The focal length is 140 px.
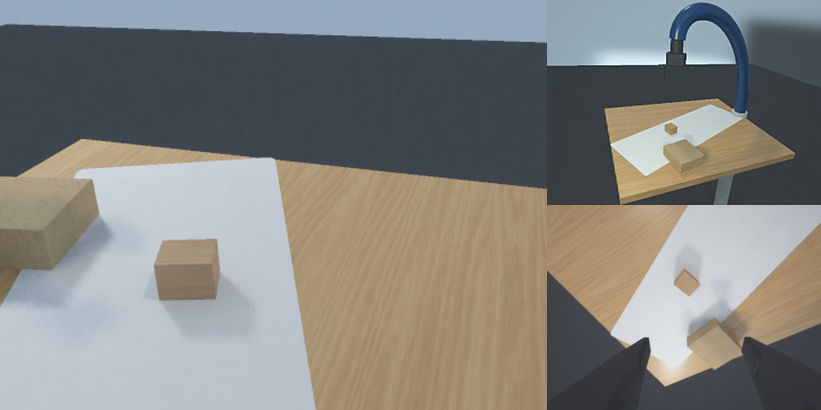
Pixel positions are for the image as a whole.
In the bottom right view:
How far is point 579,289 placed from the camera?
349 millimetres

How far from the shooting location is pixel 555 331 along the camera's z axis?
4.365 ft

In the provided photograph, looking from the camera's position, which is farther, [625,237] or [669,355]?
[669,355]

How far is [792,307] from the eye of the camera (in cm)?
37.9

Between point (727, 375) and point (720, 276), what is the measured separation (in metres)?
1.603

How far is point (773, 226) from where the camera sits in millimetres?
293

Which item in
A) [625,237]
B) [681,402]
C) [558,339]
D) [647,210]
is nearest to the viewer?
[647,210]

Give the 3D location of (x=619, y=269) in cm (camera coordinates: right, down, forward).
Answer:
(-15.0, -8.8, 32.8)

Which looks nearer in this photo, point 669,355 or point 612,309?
point 612,309

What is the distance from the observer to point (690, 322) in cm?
39.6

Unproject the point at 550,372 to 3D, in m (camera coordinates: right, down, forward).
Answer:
(-1.469, 0.715, 1.571)

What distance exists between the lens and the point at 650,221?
11.31 inches

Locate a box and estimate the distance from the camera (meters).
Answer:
(714, 344), 0.379 meters

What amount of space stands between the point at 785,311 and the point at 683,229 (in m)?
0.337

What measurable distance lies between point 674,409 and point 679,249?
7.247ft

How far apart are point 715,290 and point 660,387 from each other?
1730 millimetres

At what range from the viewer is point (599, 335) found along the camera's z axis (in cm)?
135.6

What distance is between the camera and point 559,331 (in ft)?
4.358

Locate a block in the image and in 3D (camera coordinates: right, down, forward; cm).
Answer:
(686, 282), at (0.6, -5.4, 31.0)
